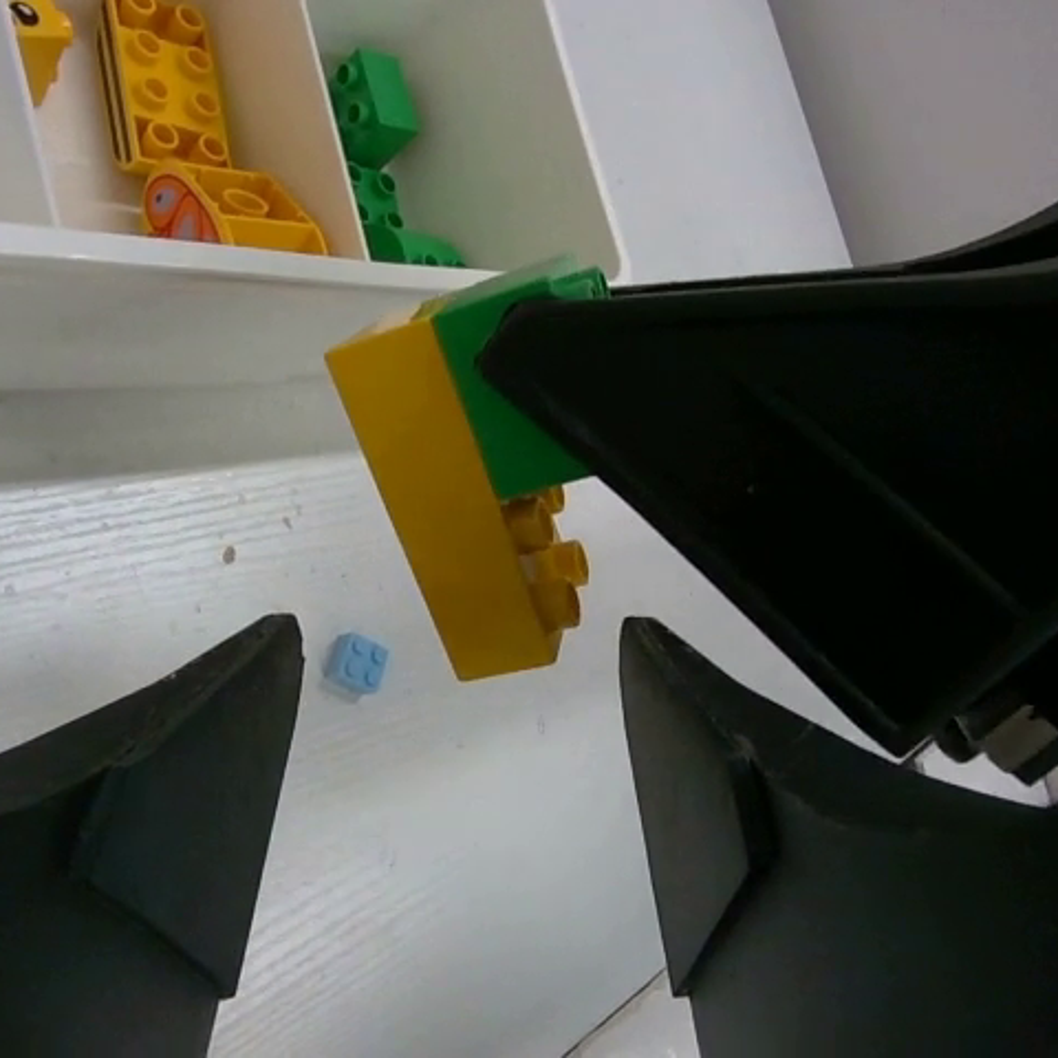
> If this photo were flipped upside down, would the small green brick near (375, 115) appear below the blue brick near (355, 666)?
yes
> Turn the image upside down: which of the yellow brick near (503, 607) or the small green brick near (375, 115) would now appear lower?
the small green brick
> If the camera's near clipping plane were pushed steadily outward, which of the yellow brick near (503, 607) or the blue brick near (355, 666) would get clipped first?
the yellow brick
> After mirroring the image top-to-bottom, is the blue brick near (355, 666) on the right or left side?
left
